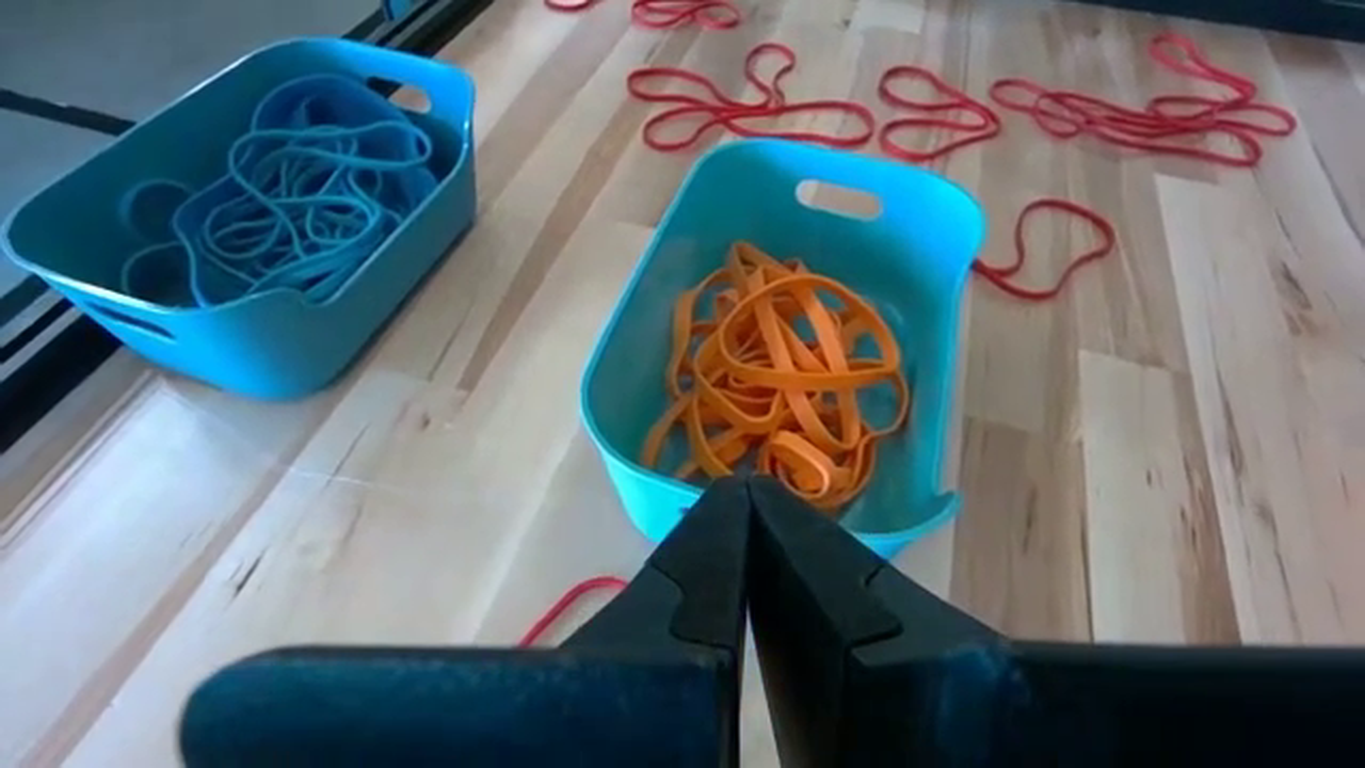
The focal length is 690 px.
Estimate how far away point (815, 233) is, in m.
0.28
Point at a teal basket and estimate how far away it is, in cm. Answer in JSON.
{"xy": [267, 344], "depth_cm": 21.9}
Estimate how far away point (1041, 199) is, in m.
0.34
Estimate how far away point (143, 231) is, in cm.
25.2
